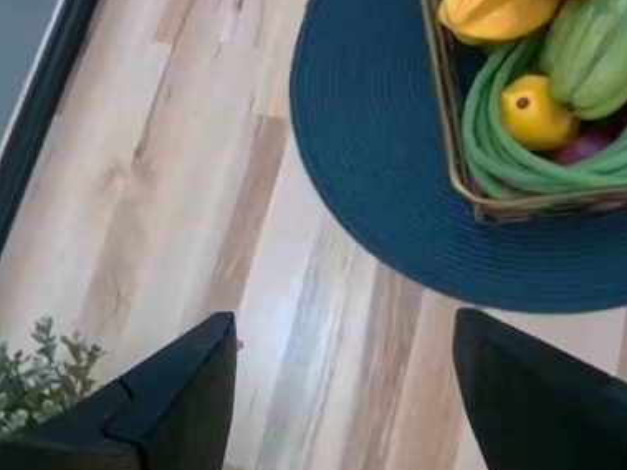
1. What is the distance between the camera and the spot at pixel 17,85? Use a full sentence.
The depth of the spot at pixel 17,85 is 160.4 centimetres.
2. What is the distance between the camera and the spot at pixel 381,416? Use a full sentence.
The depth of the spot at pixel 381,416 is 37.5 centimetres.
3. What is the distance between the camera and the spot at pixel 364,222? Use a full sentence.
The depth of the spot at pixel 364,222 is 41.2 centimetres.
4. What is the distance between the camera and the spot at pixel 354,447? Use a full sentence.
The depth of the spot at pixel 354,447 is 37.3 centimetres.
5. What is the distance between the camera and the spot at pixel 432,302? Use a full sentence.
The depth of the spot at pixel 432,302 is 38.9 centimetres.
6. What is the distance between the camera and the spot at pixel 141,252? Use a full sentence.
The depth of the spot at pixel 141,252 is 44.0 centimetres.
